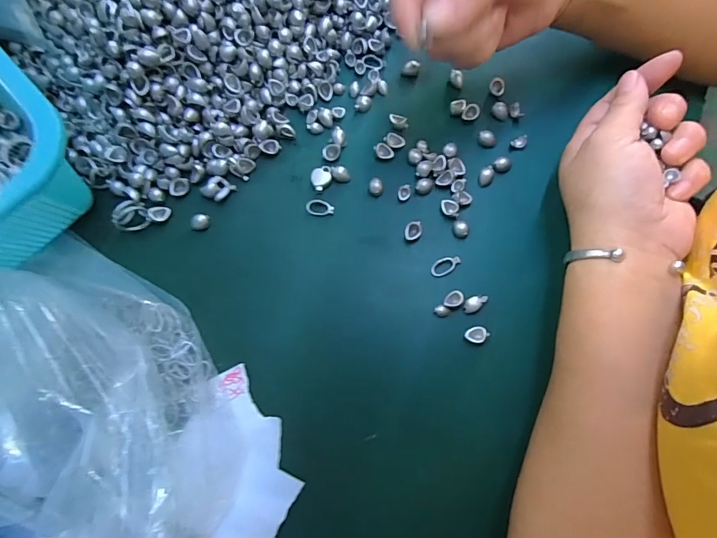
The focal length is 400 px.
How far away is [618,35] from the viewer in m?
0.248

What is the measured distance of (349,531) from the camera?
0.219 metres

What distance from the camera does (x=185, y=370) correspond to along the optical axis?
24.2 centimetres

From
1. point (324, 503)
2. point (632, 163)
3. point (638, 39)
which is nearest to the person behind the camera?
point (632, 163)

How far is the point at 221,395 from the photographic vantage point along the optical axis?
24.1cm

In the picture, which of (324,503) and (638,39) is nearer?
(324,503)

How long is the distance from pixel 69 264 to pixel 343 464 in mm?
208

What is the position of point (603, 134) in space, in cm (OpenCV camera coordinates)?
(13.2, -7.2, 20.9)

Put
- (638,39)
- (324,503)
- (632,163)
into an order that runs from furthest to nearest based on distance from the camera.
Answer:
(638,39) → (324,503) → (632,163)

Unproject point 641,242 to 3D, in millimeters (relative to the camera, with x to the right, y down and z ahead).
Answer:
(145, -14, 196)

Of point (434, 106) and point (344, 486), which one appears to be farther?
point (434, 106)

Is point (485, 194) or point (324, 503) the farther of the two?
point (485, 194)

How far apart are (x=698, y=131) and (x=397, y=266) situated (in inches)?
7.26

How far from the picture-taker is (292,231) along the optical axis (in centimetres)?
26.6

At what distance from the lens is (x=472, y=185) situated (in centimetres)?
26.9

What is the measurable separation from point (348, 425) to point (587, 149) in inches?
8.16

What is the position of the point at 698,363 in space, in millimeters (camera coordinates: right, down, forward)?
(141, 39, 157)

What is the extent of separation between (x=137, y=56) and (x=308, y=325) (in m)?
0.193

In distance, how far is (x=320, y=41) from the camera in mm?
285

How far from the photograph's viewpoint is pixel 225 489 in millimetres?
224

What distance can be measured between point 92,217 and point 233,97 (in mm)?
122

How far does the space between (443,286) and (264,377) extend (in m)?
0.125

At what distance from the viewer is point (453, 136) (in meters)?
0.277
